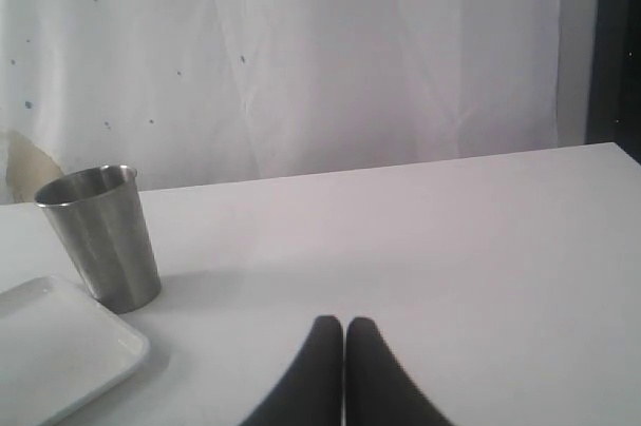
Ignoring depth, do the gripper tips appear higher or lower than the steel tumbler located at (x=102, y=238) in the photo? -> Lower
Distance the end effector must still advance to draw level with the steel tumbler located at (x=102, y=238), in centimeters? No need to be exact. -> 33cm
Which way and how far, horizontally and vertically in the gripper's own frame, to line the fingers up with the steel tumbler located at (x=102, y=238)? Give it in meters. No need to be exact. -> Left: 0.20m; down: 0.09m
